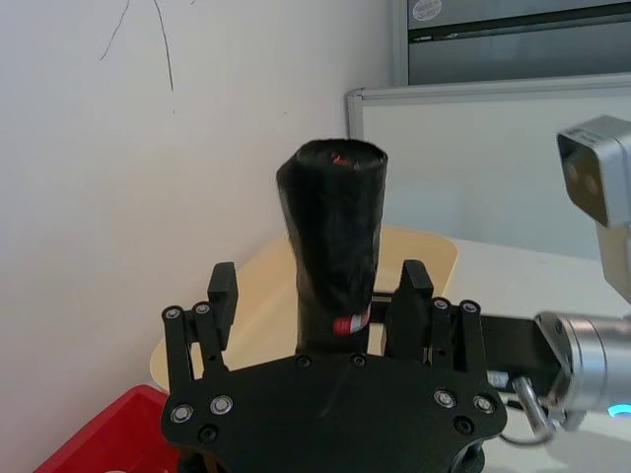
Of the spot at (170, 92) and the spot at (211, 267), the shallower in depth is the spot at (170, 92).
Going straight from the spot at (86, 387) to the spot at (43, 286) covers 129 millimeters.
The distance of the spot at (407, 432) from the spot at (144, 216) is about 410 millimeters.
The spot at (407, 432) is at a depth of 96 millimeters.
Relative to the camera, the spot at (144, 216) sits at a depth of 437 millimeters.
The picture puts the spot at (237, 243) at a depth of 586 millimeters.
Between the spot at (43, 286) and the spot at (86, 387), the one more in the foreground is the spot at (43, 286).
